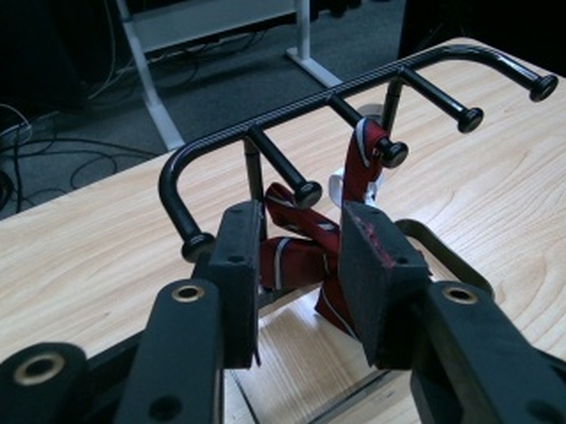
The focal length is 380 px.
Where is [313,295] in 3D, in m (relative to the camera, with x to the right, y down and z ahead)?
(0.025, 0.069, 0.318)

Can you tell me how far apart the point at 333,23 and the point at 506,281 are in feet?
6.750

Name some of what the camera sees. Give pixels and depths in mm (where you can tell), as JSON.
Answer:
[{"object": "dark red striped tie", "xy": [363, 154]}, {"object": "black peg rack", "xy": [313, 98], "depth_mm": 189}]

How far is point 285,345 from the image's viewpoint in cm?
29.1

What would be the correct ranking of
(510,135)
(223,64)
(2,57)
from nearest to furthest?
(510,135) → (2,57) → (223,64)

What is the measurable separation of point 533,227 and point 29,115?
1.811 metres

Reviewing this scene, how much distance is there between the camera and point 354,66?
1779mm

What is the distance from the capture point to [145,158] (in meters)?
1.409

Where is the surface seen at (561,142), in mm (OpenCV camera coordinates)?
(311, -78, 443)

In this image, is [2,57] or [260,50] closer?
[2,57]

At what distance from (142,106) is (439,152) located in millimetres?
1480

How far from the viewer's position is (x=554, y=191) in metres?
0.395

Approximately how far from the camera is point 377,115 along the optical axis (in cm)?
49.2

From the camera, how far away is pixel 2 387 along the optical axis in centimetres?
4.9

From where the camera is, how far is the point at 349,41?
1943mm

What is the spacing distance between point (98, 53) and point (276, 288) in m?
1.715

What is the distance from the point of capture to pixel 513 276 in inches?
13.15

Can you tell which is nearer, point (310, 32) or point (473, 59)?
point (473, 59)
